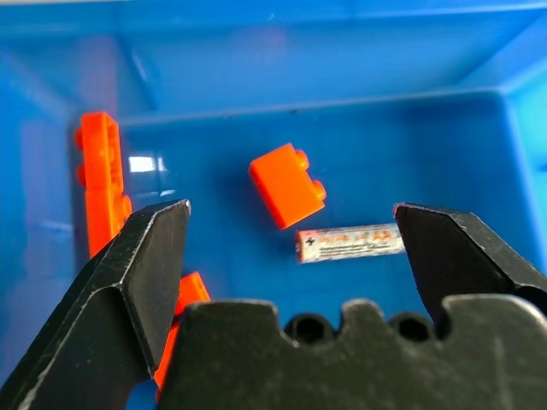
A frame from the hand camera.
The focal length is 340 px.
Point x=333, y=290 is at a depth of 16 cm.
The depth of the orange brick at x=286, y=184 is 15 cm.
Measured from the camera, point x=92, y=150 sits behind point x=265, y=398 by 9 cm.
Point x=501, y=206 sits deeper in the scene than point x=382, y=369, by 13 cm.
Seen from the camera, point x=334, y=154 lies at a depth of 17 cm.
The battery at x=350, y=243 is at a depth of 15 cm.
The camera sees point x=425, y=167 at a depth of 18 cm.
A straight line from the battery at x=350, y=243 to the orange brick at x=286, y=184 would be 4 cm long.
